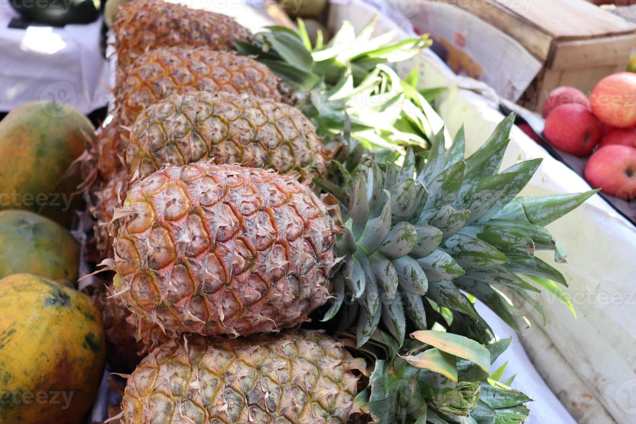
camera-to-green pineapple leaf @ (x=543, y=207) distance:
39.0 centimetres
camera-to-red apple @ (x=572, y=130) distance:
62.2 centimetres
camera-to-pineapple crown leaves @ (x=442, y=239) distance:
38.3 centimetres
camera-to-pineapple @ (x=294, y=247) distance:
35.0 centimetres
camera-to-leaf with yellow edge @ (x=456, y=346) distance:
33.0 centimetres
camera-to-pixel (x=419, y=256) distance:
37.8 centimetres
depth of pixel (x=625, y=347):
44.4 centimetres
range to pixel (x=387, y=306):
38.9 centimetres
